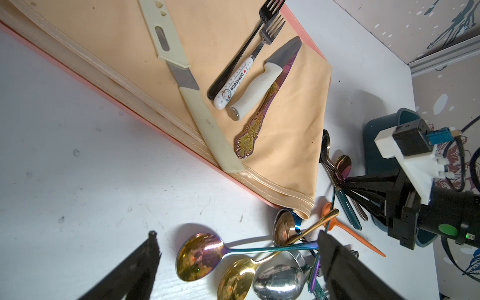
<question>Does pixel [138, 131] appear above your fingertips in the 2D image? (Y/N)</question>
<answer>Y</answer>
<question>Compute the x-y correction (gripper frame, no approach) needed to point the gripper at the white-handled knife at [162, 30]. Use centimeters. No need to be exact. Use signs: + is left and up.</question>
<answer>(8, 11)</answer>
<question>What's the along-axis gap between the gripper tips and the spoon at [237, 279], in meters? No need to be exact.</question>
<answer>0.04</answer>
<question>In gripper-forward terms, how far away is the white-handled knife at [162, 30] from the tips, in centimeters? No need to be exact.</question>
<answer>14</answer>
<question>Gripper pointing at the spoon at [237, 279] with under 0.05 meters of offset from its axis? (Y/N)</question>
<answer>N</answer>
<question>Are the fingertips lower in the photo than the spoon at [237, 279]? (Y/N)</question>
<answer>N</answer>
